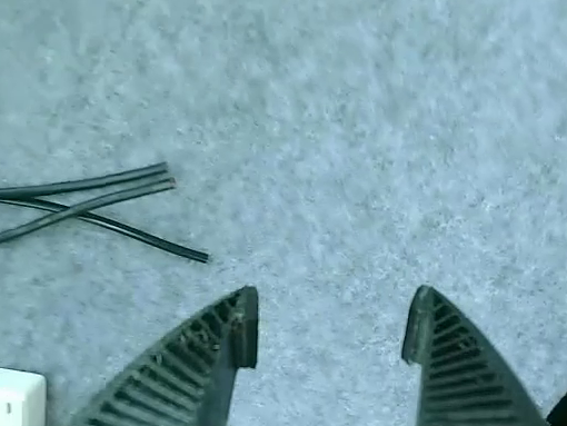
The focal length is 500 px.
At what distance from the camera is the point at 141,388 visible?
9.3cm

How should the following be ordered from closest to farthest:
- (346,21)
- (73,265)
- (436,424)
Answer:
(436,424) → (346,21) → (73,265)

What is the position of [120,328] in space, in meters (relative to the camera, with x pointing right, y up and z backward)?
(-0.088, -0.063, -0.274)

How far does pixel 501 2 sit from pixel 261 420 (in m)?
0.246

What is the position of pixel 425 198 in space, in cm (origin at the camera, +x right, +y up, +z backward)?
(7.1, 0.7, -25.1)

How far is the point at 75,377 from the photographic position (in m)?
0.280

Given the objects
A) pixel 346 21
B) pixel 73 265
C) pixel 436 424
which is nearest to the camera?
pixel 436 424

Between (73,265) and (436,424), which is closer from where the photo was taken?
(436,424)

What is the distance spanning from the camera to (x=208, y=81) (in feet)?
0.818

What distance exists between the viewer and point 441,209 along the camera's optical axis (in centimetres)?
25.1

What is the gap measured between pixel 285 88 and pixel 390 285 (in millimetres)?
114

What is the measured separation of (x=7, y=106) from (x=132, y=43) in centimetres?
7.1

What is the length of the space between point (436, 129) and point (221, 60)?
11.1 centimetres

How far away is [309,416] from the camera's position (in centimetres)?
27.4

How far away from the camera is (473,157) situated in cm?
24.6

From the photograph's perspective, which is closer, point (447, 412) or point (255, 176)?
point (447, 412)

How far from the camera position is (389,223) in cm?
25.5

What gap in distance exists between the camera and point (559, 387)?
260 millimetres

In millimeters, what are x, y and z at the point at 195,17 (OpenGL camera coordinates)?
(-43, 95, -245)

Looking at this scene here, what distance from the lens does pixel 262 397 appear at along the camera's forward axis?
27.5 cm

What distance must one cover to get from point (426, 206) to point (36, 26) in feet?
0.697

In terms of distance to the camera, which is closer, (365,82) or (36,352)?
(365,82)

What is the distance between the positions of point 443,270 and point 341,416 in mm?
97
